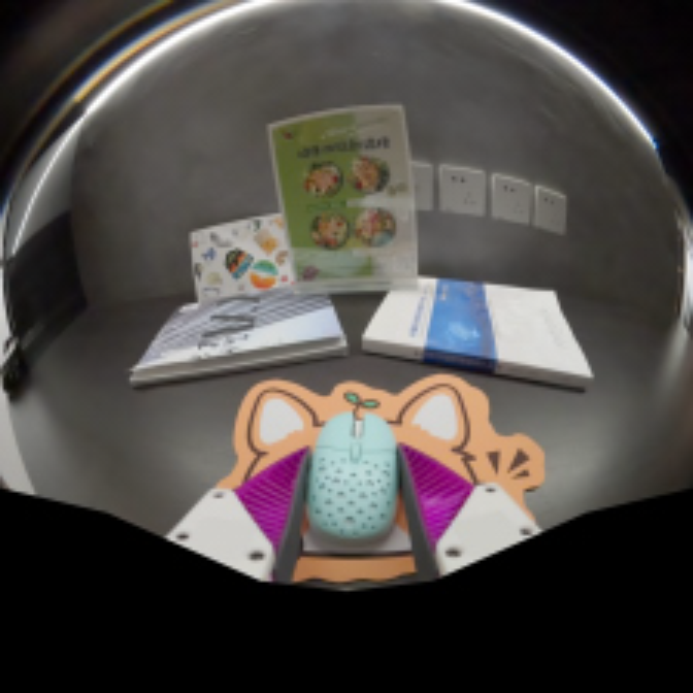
**Question:** Tell me the distance between the camera and the spot at (236, 360). Use inches. Answer in a sentence.
**Answer:** The camera sees the spot at (236, 360) at a depth of 11.9 in.

**Question:** Tell me if the spot at (335, 227) is nearer to the camera than 10 in.
**Answer:** no

**Question:** How far into the scene is the spot at (255, 295), counting from the camera (inches)? Answer in a sentence.
**Answer:** The estimated depth of the spot at (255, 295) from the camera is 18.5 in.

